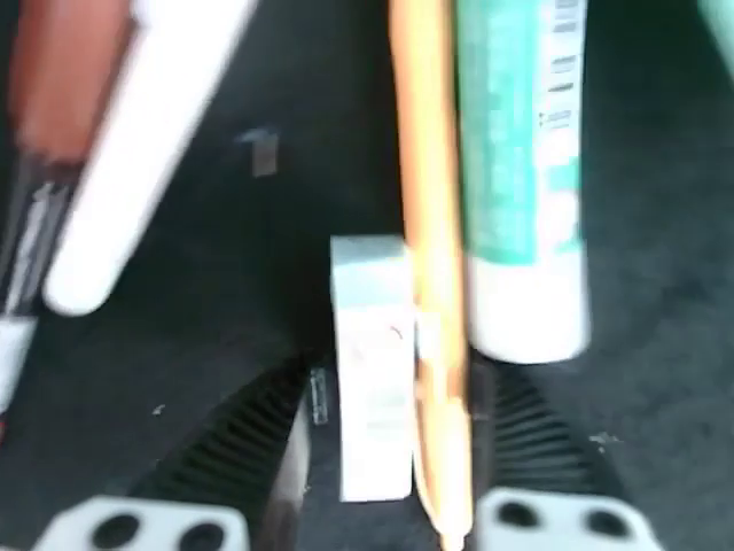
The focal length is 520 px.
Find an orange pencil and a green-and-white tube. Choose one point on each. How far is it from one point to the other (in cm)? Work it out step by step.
Orange pencil: at (430, 230), depth: about 11.5 cm
Green-and-white tube: at (522, 172), depth: about 10.3 cm
Offset across the image: about 1.9 cm
Depth offset = 11.5 - 10.3 = 1.2 cm
Distance = sqrt(offset across the image^2 + depth offset^2) = sqrt(1.9^2 + 1.2^2) = 2.2 cm
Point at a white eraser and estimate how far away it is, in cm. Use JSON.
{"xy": [373, 367], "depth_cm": 12.0}
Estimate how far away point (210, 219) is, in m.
0.120
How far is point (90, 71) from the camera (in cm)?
9.9
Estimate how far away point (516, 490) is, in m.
0.081
